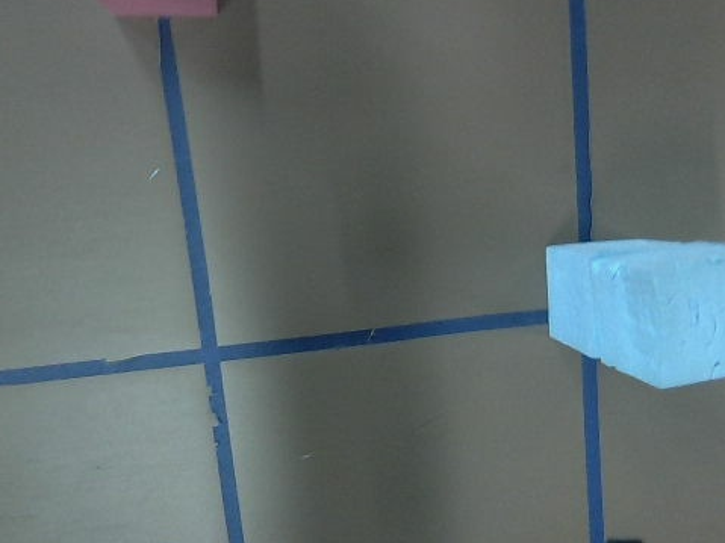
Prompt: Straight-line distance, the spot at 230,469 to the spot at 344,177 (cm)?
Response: ~19.6 cm

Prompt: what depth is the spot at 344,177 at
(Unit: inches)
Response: ~16.7 in

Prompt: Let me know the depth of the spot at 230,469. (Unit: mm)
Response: ~435 mm

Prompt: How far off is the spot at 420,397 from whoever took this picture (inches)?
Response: ~17.5 in

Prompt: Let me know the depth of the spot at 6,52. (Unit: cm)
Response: ~39.3 cm

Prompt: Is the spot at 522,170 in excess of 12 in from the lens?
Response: yes

